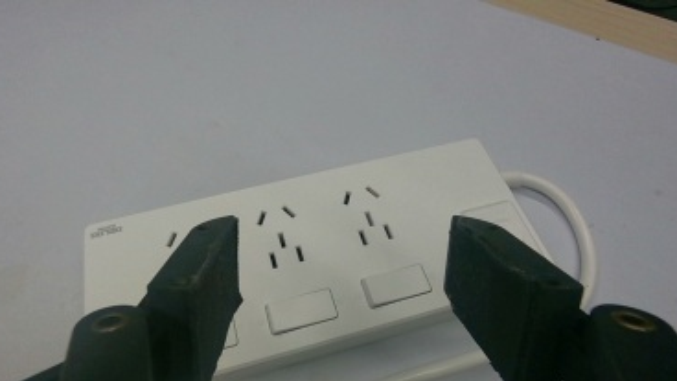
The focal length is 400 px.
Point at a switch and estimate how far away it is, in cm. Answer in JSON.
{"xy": [400, 284], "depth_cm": 17.9}
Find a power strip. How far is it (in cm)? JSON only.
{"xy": [343, 227], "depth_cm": 19.4}
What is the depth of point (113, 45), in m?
0.296
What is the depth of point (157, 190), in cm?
23.4
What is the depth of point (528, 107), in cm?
26.4
